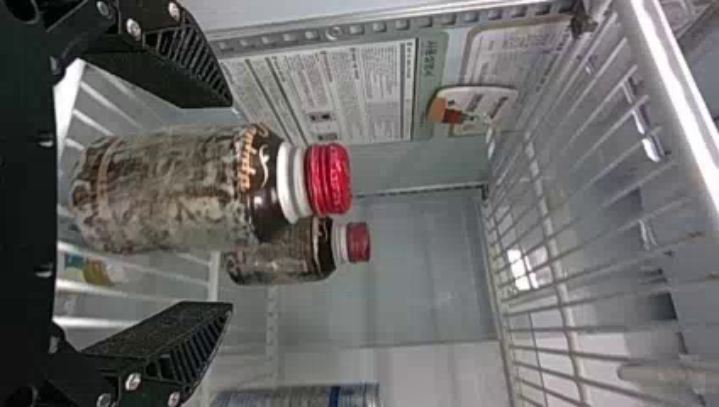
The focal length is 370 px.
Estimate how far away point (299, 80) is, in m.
0.272
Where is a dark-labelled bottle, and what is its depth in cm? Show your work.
Position in the image: (190, 187)
Edge pixels: (71, 190), (349, 185)
Size in the image = √((349 - 71)² + (190 - 185)²) = 278 px
Real size ≈ 12.9 cm
Distance from the camera = focal length × real size / size in the image = 370 × 12.9 / 278 = 17.2 cm
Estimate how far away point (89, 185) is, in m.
0.168
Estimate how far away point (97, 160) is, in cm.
17.1
